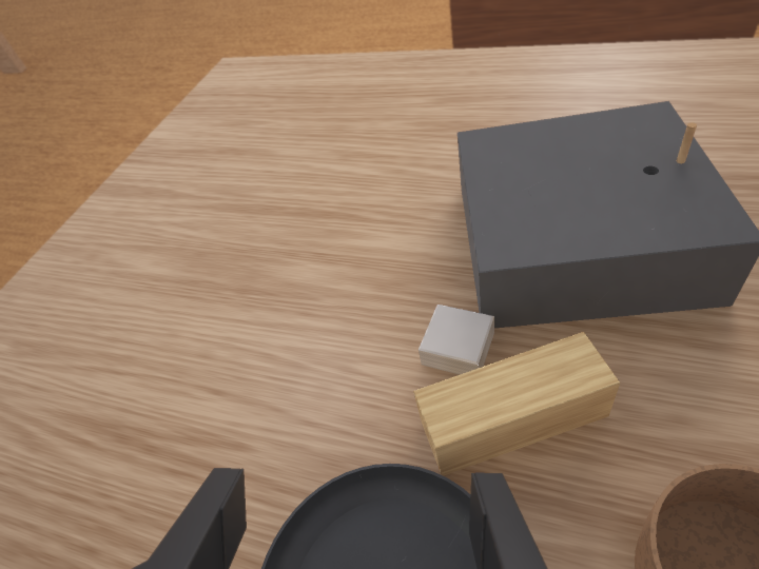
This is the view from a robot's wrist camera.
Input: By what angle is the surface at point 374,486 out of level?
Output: around 50°
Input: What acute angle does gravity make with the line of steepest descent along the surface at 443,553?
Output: around 90°
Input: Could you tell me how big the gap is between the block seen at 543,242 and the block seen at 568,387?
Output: around 2.8 cm
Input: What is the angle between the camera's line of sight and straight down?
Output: around 42°
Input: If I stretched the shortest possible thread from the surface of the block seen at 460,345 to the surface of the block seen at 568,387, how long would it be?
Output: around 1.1 cm
